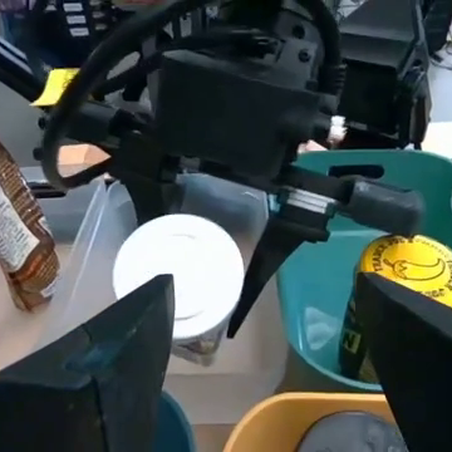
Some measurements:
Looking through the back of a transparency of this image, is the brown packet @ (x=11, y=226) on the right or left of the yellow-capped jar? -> right
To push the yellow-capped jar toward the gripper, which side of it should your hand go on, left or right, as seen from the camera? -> right
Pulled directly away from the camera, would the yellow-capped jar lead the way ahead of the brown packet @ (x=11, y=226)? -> no
